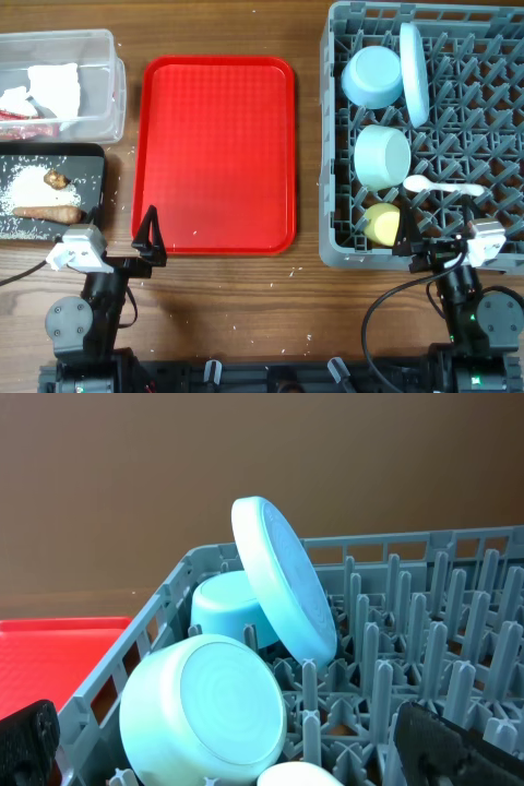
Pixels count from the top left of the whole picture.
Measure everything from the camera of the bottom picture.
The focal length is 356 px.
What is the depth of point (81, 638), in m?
0.515
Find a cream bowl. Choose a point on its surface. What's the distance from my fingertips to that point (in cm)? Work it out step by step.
Where the fingertips would meet: pixel (225, 718), depth: about 9.5 cm
Cream bowl: pixel (203, 710), depth: about 21.4 cm
Forward = object depth - fingertip depth = 21.4 - 9.5 = 11.9 cm
Right of the fingertips: about -1.4 cm
Down from the fingertips: about 3.9 cm
Distance = sqrt(forward^2 + right^2 + down^2) = sqrt(11.9^2 + (-1.4)^2 + 3.9^2) = 12.6 cm
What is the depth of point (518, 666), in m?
0.319
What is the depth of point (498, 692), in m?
0.304
